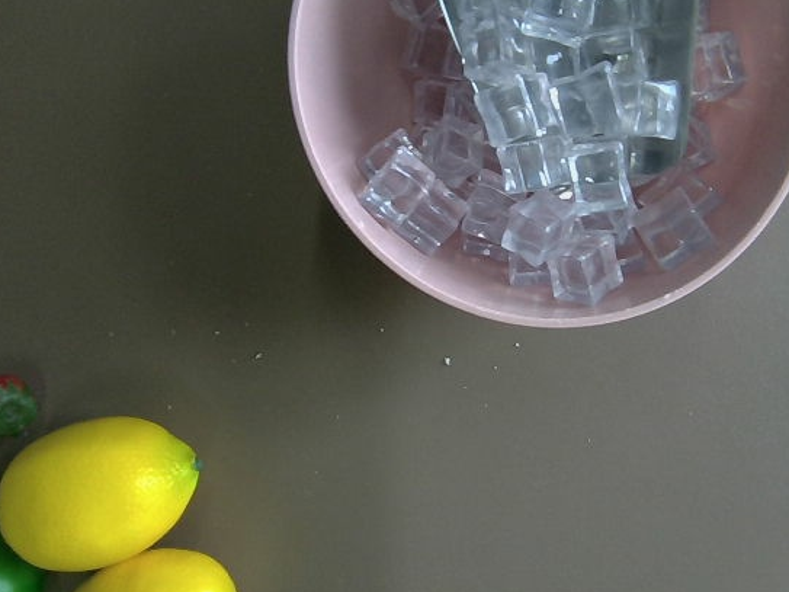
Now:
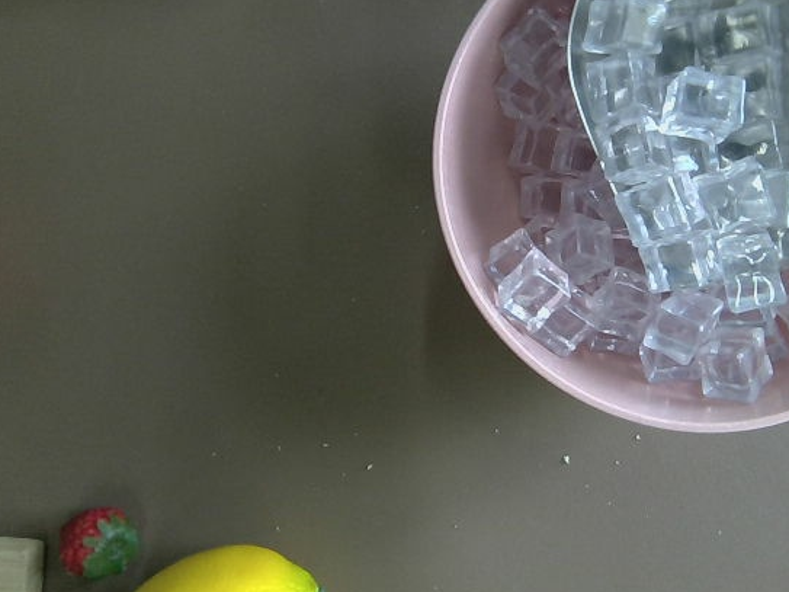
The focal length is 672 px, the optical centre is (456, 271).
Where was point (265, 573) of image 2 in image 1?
[141, 441]
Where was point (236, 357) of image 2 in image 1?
[135, 244]
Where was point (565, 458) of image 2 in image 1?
[447, 360]
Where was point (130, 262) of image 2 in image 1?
[35, 146]
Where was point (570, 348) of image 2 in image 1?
[436, 247]
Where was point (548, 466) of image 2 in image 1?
[429, 366]
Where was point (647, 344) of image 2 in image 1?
[505, 246]
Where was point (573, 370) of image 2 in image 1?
[435, 269]
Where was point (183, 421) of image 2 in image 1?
[83, 301]
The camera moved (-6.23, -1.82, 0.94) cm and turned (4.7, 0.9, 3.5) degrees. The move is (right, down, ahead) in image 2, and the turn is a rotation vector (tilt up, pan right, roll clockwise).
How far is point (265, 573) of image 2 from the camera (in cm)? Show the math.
In image 1: (141, 441)
Lens distortion: small
Without the rotation = (141, 441) rotated by (-4.7, -0.9, -3.5) degrees = (133, 523)
Parallax in x = 133 - 265 = -132 px
Pixels from centre = 133 - 456 = -323 px
Depth = (focal length * move right - pixels from centre * move ahead) / parallax = (672 * (-6.23) - (-323) * 0.94) / (-132) = (-4186.56 - (-303.62)) / (-132) = -3882.94 / (-132) = 29.4 cm
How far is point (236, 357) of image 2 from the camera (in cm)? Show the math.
In image 1: (135, 244)
Lens distortion: small
Without the rotation = (135, 244) rotated by (-4.7, -0.9, -3.5) degrees = (122, 319)
Parallax in x = 122 - 236 = -114 px
Pixels from centre = 122 - 456 = -334 px
Depth = (focal length * move right - pixels from centre * move ahead) / parallax = (672 * (-6.23) - (-334) * 0.94) / (-114) = (-4186.56 - (-313.96)) / (-114) = -3872.6 / (-114) = 34.0 cm
